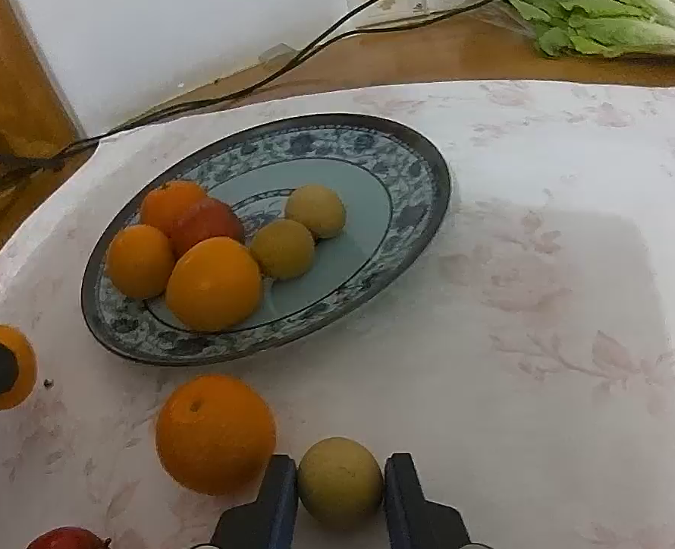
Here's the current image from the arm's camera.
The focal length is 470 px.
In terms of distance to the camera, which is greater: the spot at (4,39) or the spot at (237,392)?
the spot at (4,39)
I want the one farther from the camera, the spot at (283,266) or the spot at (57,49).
the spot at (57,49)
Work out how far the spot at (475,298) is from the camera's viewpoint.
0.163 meters
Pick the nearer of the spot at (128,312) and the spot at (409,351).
the spot at (409,351)
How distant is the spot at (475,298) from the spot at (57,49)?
0.499 meters
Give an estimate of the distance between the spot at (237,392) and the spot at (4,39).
0.497 meters
